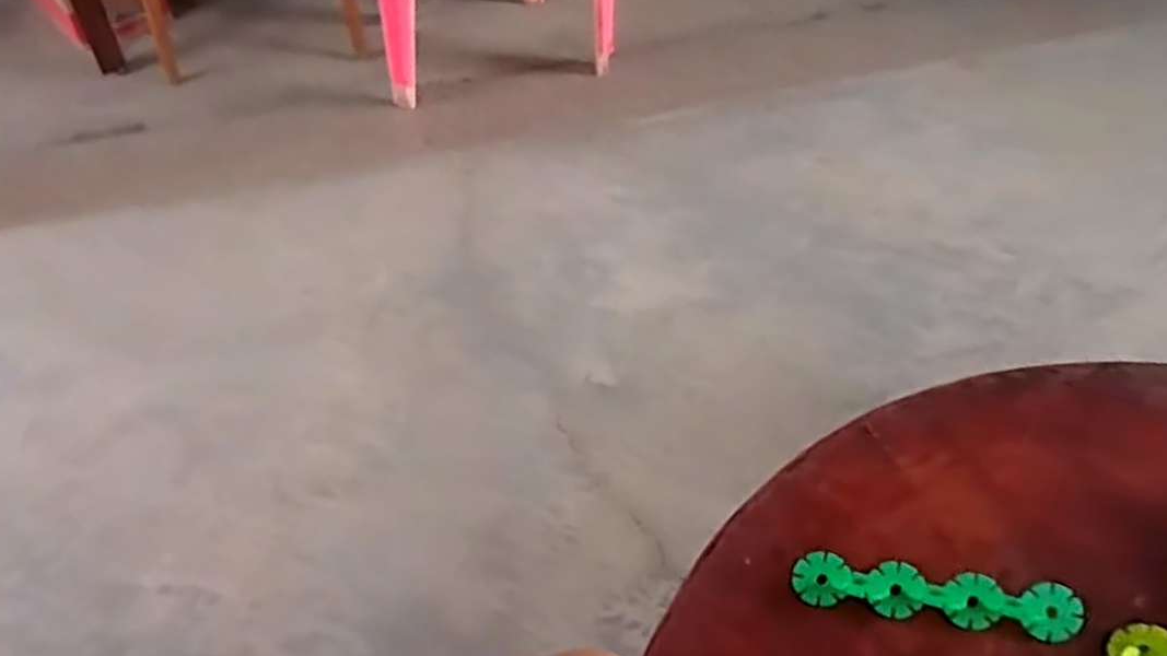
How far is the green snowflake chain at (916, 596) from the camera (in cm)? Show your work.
Edge pixels: (790, 574), (1086, 618)
Physical size ≈ 17.5 cm
Apparent size = sqrt((1086 - 790)^2 + (618 - 574)^2) = 299 px
Focal length ≈ 820 px
Distance = focal length * physical size / apparent size = 820 * 17.5 / 299 = 48.0 cm
